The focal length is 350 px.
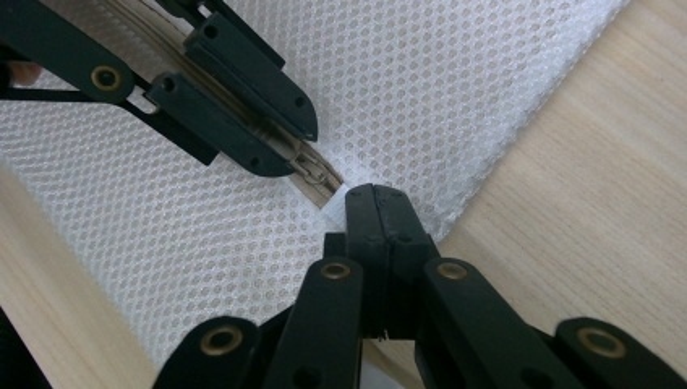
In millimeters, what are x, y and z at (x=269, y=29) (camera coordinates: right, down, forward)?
(-27, -62, 132)

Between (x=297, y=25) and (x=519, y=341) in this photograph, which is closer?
(x=519, y=341)

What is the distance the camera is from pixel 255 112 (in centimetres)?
11.2

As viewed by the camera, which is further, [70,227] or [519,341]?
[70,227]

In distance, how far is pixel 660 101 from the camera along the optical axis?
0.106 m

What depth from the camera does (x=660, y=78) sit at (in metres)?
0.108

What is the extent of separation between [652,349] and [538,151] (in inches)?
2.45

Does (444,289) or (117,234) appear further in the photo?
(117,234)

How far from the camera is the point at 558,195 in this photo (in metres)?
0.107

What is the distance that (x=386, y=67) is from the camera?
0.400 feet

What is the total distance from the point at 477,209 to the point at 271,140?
0.228ft

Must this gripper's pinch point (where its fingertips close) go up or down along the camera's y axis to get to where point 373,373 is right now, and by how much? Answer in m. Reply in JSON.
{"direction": "down", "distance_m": 0.047}

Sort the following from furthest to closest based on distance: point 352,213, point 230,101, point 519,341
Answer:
point 230,101 > point 352,213 > point 519,341

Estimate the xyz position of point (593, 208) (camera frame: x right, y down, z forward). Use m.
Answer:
(0.075, 0.004, 0.104)

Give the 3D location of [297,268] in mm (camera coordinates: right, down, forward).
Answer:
(-14, 23, 109)

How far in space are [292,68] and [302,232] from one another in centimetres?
5.9

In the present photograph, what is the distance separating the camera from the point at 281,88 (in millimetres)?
104

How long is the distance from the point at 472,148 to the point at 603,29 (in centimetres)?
5.8

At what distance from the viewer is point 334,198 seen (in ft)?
0.383

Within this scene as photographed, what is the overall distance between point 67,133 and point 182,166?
0.056m

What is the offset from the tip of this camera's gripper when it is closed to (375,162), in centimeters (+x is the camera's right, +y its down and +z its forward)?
(0.2, -1.7, 0.5)

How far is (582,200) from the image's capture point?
0.346 feet

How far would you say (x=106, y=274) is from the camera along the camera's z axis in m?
0.128

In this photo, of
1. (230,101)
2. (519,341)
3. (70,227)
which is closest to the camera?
(519,341)

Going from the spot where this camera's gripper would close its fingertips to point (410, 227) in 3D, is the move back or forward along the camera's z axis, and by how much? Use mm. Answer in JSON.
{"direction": "back", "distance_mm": 35}

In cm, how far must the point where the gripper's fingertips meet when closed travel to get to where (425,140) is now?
3.0
